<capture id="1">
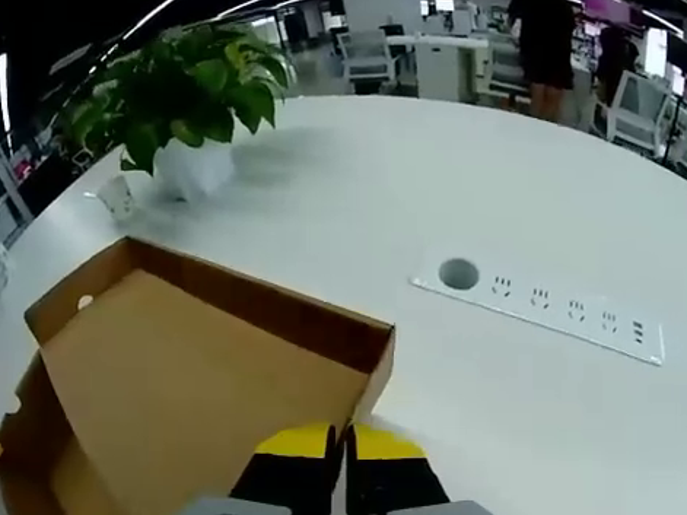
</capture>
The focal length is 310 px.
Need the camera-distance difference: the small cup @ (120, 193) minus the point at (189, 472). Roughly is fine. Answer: About 0.37m
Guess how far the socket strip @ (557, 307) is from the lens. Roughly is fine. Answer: About 0.25m
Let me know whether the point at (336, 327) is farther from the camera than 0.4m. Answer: No
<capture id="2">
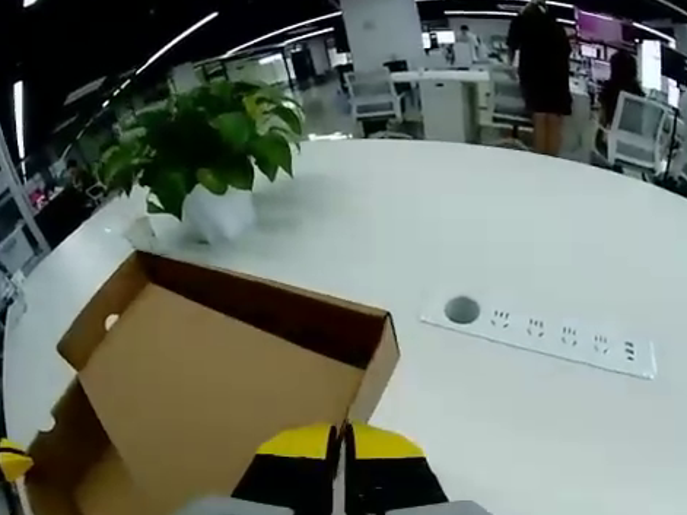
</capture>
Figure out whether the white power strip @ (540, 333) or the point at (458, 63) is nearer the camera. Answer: The white power strip @ (540, 333)
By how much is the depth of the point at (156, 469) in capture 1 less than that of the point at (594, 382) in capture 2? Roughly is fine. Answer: 0.10m
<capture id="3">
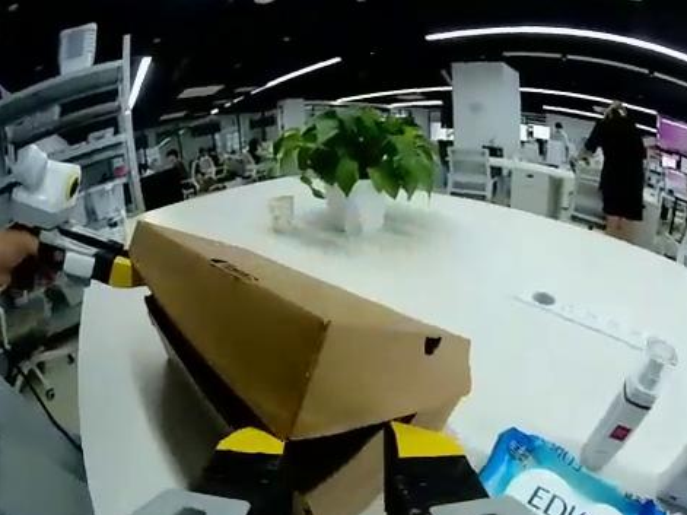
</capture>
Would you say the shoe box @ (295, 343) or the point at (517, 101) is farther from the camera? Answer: The point at (517, 101)
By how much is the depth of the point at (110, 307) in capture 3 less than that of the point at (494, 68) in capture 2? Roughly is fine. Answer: 1.67m
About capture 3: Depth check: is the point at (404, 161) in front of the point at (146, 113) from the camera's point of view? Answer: Yes
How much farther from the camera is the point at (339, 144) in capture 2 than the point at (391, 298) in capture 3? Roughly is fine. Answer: 0.48m
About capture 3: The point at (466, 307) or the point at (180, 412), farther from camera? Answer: The point at (466, 307)
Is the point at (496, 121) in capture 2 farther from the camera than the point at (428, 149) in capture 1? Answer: Yes
